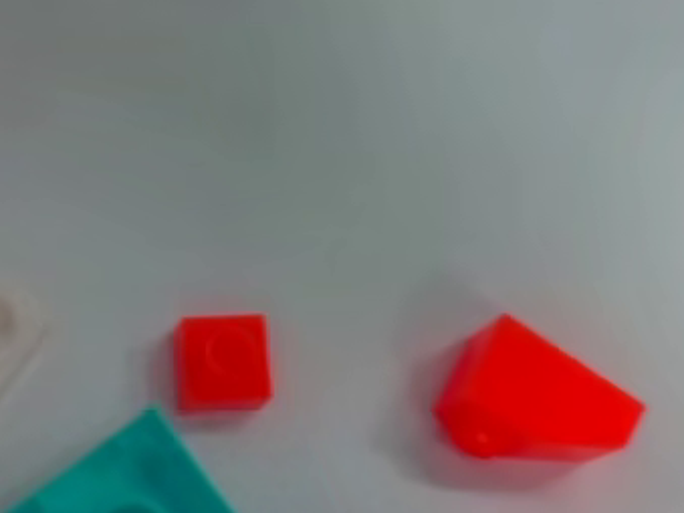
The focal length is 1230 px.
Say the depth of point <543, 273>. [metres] approx. 0.250 metres
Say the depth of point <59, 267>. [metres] approx. 0.221 metres
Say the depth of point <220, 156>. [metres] approx. 0.238 metres
